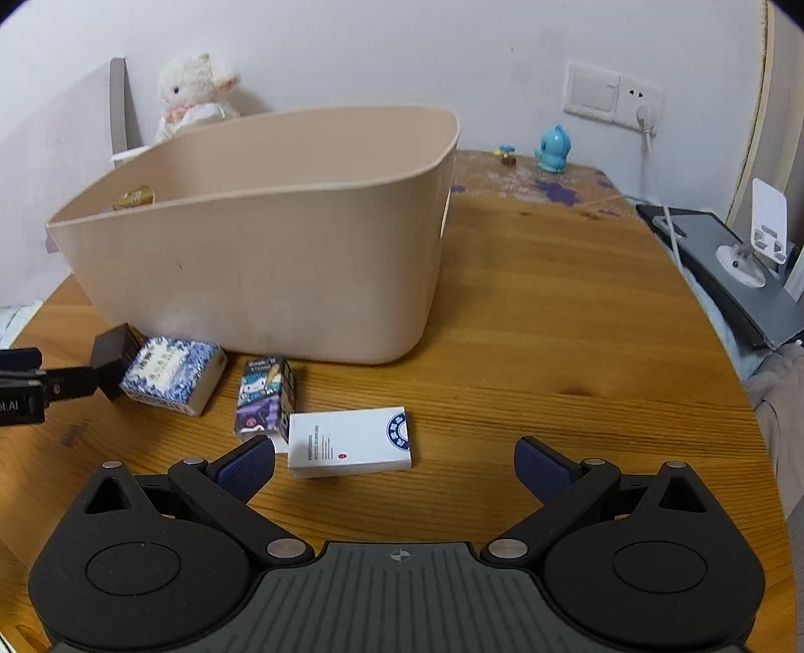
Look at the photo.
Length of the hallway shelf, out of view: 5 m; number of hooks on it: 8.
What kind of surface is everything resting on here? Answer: The things are on a wooden tabletop with visible grain.
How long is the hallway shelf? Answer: 5 m
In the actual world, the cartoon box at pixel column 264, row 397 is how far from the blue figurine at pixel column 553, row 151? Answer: 0.494 meters
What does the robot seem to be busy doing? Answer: Picking up small boxes, perhaps to put in the bin
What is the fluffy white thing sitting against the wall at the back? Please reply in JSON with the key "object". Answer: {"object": "stuffed toy animal"}
